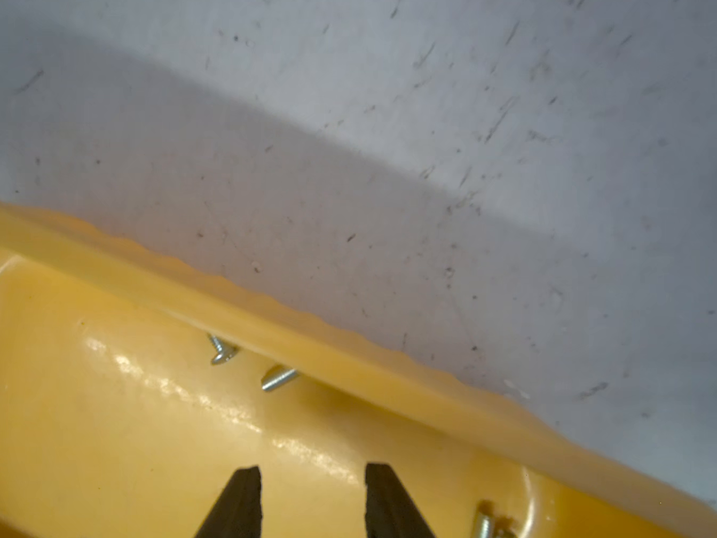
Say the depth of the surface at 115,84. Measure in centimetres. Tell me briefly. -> Roughly 11 centimetres.
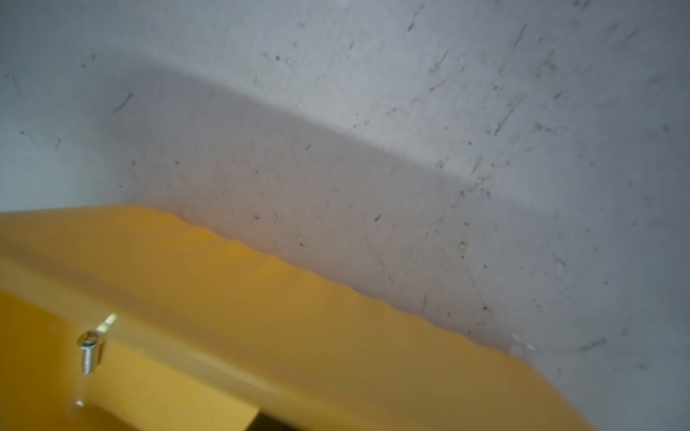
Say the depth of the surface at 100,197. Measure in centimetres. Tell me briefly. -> Roughly 12 centimetres.
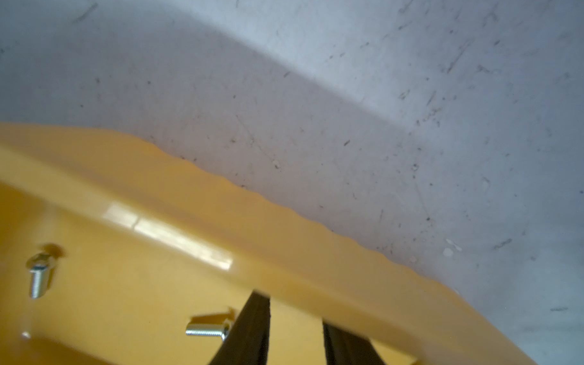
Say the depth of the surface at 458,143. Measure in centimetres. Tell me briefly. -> Roughly 10 centimetres.
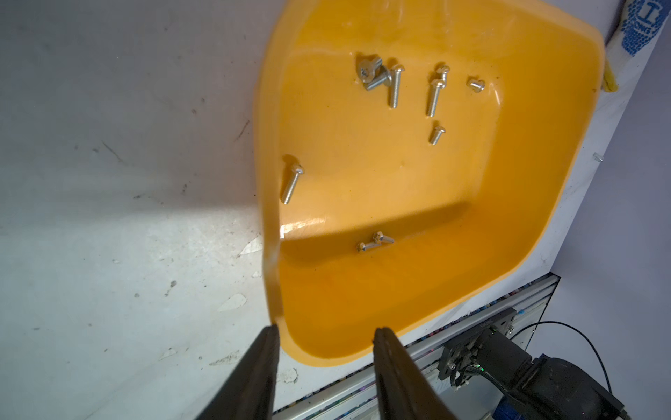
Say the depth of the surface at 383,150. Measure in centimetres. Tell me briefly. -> Roughly 17 centimetres.
